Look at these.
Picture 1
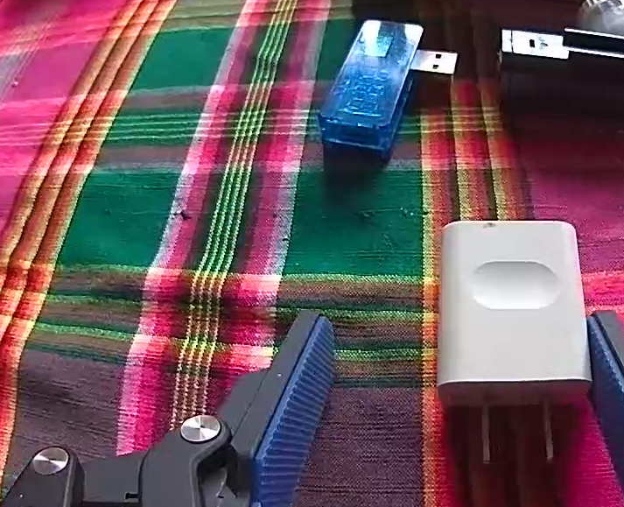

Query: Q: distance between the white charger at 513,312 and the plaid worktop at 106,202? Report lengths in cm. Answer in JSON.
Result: {"result_cm": 12.8}
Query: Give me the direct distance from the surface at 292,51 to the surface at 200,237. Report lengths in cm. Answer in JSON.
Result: {"result_cm": 8.3}
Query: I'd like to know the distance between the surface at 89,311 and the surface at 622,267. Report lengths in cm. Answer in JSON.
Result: {"result_cm": 15.0}
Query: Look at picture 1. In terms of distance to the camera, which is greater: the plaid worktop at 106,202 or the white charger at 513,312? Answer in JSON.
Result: {"result": "plaid worktop"}
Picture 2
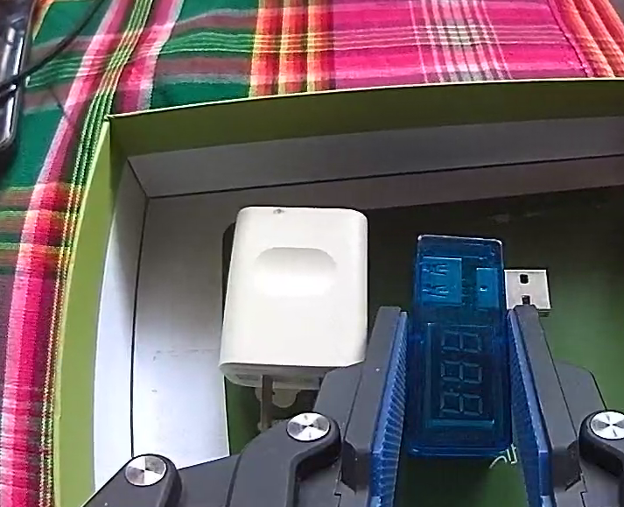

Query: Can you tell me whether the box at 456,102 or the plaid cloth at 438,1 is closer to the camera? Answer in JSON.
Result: {"result": "box"}
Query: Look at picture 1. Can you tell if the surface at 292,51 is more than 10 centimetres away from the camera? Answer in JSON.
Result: {"result": true}
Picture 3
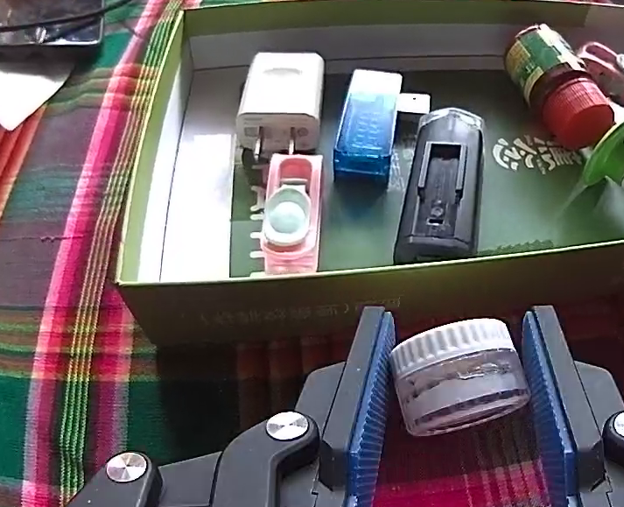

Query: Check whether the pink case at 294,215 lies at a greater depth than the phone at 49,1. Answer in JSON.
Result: {"result": false}
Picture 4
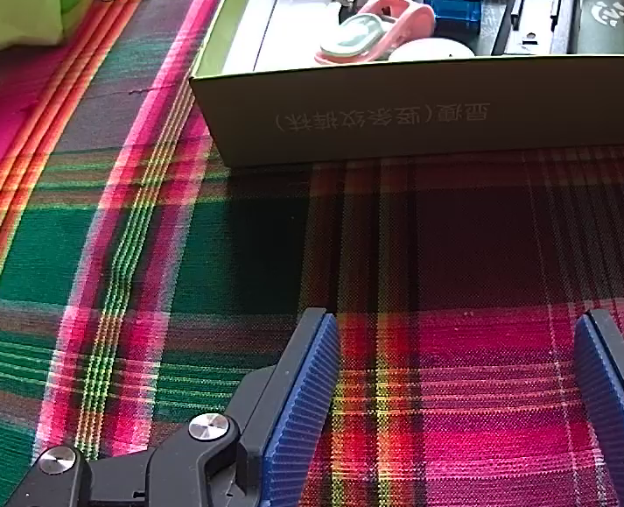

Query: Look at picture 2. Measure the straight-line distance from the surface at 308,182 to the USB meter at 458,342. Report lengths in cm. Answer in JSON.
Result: {"result_cm": 6.5}
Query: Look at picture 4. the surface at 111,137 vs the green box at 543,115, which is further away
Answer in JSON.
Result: {"result": "surface at 111,137"}
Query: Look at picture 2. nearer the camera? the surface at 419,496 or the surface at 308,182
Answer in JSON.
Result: {"result": "surface at 419,496"}
